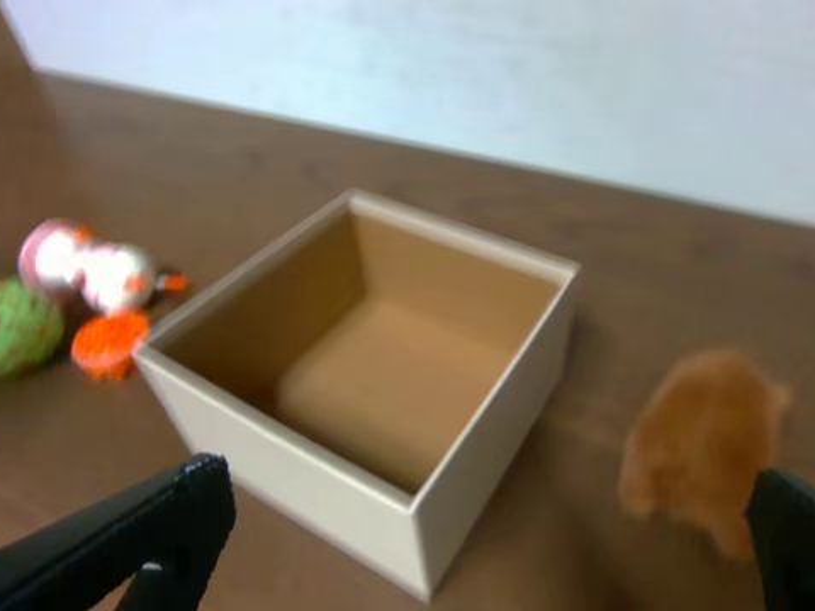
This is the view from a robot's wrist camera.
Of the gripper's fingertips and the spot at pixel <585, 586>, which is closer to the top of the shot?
The gripper's fingertips
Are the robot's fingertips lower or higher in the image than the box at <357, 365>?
Lower
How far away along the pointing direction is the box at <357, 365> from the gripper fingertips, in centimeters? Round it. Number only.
29
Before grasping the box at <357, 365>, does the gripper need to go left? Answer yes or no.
Yes
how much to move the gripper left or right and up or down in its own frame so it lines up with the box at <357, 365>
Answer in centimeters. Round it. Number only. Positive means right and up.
(-10, -14)
